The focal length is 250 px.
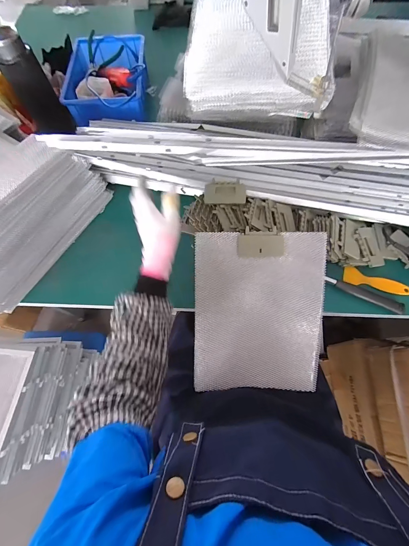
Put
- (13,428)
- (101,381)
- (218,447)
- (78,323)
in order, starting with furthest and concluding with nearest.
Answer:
(78,323), (13,428), (101,381), (218,447)

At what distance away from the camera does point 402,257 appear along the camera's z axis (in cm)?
53.5

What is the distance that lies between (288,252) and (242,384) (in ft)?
0.973

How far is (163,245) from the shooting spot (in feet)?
1.321

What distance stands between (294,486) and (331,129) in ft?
2.212

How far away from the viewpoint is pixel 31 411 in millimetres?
571

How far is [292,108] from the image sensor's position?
1.586 feet

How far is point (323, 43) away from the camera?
0.432 m

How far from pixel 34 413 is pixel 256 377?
1.739 ft

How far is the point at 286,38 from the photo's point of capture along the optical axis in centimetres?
28.6

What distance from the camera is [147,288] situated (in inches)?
16.04

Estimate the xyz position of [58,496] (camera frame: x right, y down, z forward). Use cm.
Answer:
(-12.8, 19.7, 21.8)

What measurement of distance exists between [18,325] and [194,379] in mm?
1164

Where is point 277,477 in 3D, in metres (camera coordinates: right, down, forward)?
(0.065, 0.182, 0.220)

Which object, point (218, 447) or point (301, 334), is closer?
point (218, 447)

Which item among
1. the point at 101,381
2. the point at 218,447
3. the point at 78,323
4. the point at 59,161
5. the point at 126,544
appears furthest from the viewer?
the point at 78,323

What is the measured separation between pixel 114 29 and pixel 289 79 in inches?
40.14

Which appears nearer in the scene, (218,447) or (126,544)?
(126,544)

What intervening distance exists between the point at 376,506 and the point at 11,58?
0.921 meters

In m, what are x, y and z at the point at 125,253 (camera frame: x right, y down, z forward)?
(-0.211, -0.051, 0.657)

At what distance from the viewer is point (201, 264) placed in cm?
48.7

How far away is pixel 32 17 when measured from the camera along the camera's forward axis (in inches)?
35.60
